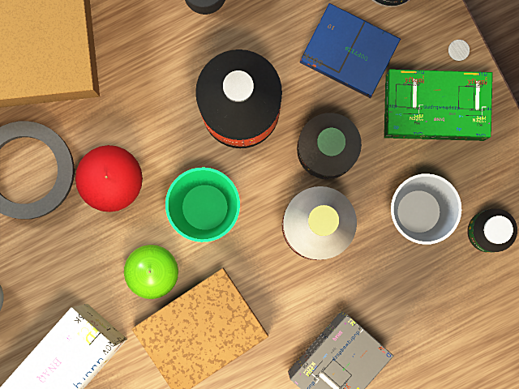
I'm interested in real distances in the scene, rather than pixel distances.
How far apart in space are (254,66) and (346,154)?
194 millimetres

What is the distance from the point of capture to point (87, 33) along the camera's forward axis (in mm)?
2286

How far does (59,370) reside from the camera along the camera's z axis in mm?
2151

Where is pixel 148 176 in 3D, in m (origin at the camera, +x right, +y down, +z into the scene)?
(-0.125, -0.021, 2.368)

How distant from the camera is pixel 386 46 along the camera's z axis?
7.694 ft

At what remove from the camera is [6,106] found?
2365 mm

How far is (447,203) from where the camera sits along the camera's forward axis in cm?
231.6

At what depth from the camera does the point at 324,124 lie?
225.4cm

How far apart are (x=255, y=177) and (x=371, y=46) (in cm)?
19.7

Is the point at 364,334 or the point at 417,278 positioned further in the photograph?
the point at 417,278

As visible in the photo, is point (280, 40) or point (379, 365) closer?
point (379, 365)

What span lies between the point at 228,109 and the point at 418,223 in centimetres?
35.8

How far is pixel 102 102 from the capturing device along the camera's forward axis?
2.371m

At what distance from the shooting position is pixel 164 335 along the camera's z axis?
230.2 cm

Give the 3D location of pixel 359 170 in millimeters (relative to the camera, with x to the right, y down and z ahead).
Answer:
(113, -27, 2369)

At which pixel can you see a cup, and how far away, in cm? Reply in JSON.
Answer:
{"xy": [202, 204], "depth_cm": 236.3}

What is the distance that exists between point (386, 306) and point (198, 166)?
0.866 feet

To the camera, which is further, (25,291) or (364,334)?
(25,291)
